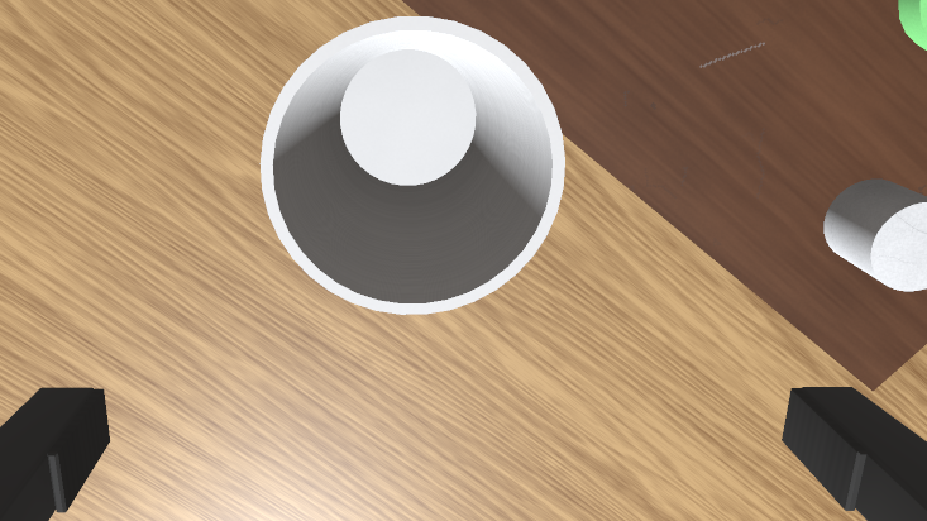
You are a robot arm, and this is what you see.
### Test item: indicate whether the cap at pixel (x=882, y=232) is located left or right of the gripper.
right

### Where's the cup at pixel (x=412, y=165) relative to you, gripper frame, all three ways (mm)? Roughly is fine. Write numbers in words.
left: zero millimetres; up: nine millimetres; forward: one hundred fifty-five millimetres

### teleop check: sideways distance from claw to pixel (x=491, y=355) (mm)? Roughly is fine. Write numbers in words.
right: thirty millimetres

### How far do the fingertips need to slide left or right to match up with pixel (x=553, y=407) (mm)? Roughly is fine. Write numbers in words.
right: fifty-five millimetres

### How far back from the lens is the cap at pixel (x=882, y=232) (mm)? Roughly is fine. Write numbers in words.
two hundred forty-seven millimetres

